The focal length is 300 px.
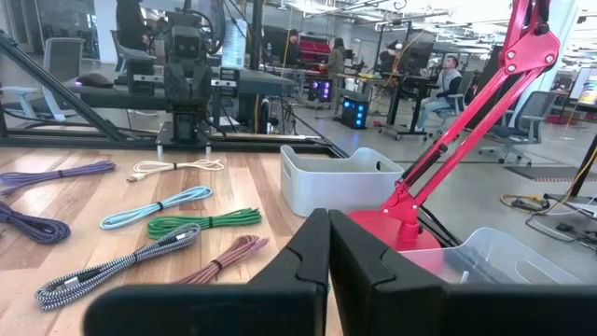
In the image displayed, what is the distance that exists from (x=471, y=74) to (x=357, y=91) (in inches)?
68.26

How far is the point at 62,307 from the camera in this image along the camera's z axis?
28.0 cm

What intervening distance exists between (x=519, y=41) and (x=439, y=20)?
193.88 inches

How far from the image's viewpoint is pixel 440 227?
45.6cm

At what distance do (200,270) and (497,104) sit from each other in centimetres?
37.7

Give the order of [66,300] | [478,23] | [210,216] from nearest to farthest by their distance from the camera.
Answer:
[66,300] → [210,216] → [478,23]

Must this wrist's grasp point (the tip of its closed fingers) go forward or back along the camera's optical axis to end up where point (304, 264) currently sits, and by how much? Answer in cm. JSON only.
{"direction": "back", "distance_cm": 4.2}

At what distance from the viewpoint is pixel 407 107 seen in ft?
16.83

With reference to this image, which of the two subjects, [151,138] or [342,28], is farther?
[342,28]

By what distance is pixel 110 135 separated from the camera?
67.3 centimetres

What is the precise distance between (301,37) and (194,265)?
456.4cm

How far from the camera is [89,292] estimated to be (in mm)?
298

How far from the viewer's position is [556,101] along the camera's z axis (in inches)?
195.32

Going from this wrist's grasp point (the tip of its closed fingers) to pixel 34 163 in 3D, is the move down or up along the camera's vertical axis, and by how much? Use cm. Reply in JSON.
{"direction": "up", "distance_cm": 3.0}

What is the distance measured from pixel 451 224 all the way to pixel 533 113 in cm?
367.4

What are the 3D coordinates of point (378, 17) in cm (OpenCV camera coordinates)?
(115.9, -222.5, 443.2)

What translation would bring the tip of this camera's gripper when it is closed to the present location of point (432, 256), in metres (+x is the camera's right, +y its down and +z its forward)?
(0.133, 0.074, 0.219)

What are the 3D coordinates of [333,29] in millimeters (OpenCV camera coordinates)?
(513, -2073, 4493)

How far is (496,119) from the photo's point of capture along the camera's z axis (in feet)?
1.11

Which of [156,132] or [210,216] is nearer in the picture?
[210,216]

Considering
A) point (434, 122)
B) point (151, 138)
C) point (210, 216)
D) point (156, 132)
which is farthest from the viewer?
point (434, 122)

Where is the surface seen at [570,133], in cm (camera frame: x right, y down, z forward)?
(427.4, -58.5, 477.5)

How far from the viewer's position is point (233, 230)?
17.12 inches

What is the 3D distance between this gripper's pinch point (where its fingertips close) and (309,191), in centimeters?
35.8

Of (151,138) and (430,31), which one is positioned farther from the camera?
(430,31)

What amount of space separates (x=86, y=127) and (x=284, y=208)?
57.0cm

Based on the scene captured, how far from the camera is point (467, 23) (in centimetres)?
434.6
